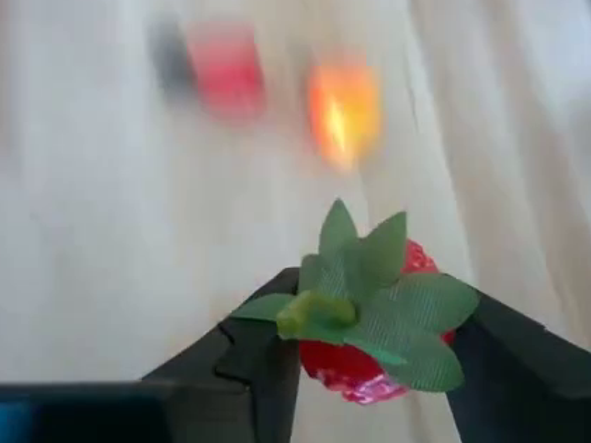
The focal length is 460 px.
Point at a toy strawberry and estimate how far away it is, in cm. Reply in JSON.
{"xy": [375, 310], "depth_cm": 8.1}
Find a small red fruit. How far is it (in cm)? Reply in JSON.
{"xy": [341, 366], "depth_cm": 8.2}
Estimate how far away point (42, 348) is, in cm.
13.7
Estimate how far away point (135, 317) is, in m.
0.15
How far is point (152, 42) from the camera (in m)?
0.17
